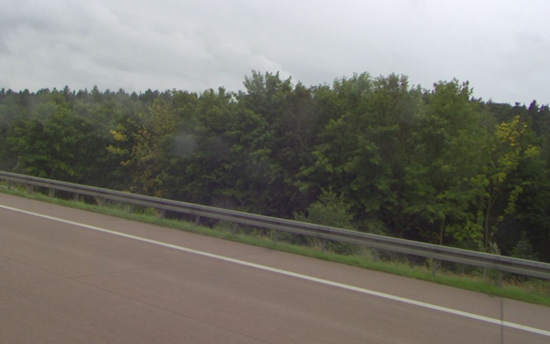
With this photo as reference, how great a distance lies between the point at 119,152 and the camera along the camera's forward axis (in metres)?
50.5

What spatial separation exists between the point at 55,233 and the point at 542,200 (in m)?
43.4

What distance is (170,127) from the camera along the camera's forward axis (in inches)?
2003

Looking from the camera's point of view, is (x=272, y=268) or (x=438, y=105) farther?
(x=438, y=105)

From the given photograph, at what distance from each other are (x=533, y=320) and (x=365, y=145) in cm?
2928

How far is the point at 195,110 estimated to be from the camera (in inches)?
1974

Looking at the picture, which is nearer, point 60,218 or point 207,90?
point 60,218

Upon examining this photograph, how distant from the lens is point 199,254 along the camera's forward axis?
938cm

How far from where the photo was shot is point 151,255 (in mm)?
8378

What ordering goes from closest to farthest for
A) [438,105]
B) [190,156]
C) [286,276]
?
[286,276] → [438,105] → [190,156]

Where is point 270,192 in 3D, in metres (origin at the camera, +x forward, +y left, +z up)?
(42.44, 0.47, -1.81)

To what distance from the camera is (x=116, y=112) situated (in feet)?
194

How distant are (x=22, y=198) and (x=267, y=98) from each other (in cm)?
3278

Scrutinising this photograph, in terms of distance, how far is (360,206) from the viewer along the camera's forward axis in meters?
38.3

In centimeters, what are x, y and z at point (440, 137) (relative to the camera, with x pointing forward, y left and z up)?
(3964, -1320, 270)

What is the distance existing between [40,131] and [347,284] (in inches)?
2079

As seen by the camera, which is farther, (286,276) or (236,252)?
(236,252)

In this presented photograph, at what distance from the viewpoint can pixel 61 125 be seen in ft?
172

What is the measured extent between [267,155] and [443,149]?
13.9 m

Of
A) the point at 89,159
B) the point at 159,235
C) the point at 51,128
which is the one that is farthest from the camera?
the point at 89,159

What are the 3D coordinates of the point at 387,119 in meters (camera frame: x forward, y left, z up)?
(37.77, -8.58, 3.92)

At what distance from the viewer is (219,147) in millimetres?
52917

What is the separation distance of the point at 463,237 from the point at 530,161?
10207 mm
